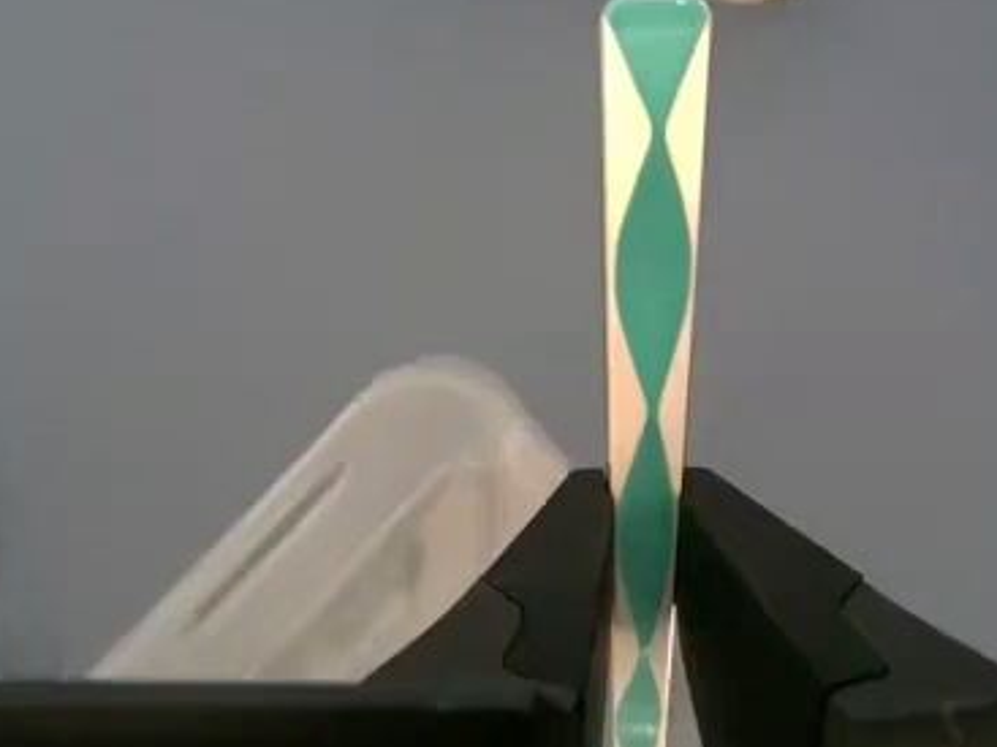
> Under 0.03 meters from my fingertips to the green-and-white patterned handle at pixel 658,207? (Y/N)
N
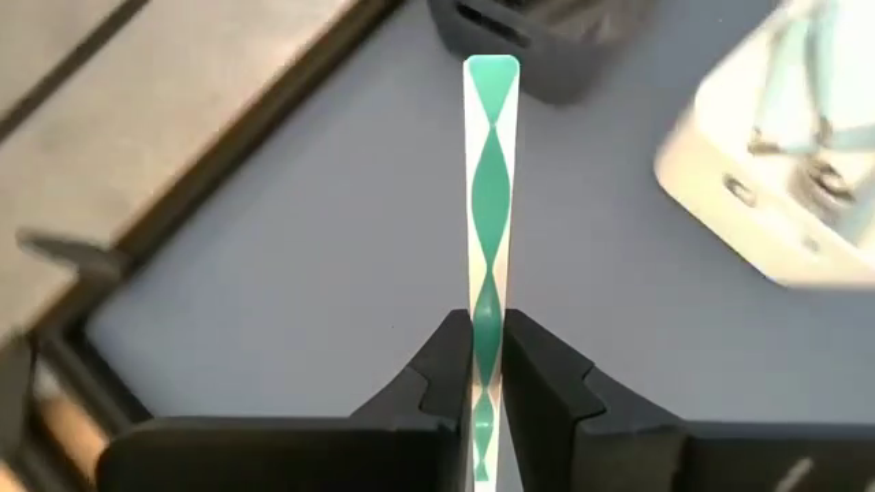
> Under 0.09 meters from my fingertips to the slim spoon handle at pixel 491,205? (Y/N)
Y
